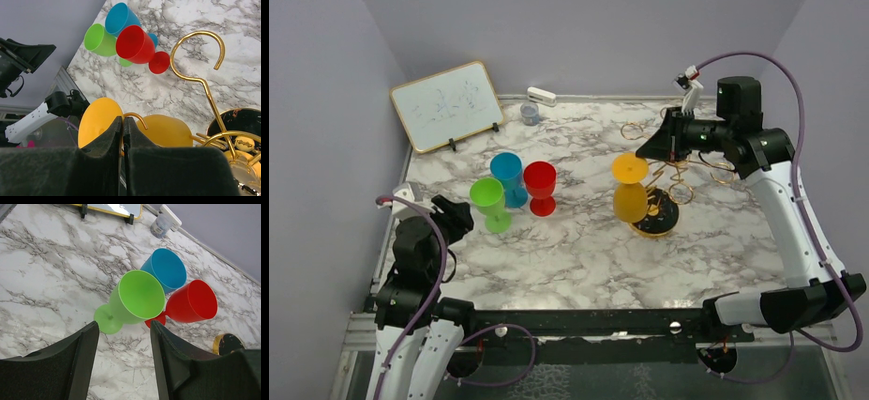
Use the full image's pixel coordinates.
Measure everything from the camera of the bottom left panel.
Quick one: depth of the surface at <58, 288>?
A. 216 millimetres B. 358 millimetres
B
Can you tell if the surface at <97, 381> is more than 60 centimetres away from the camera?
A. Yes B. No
B
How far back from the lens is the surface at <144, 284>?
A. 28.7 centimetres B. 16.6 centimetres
A
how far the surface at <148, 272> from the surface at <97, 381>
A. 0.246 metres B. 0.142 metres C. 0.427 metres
A
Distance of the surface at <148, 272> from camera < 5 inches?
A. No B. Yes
A
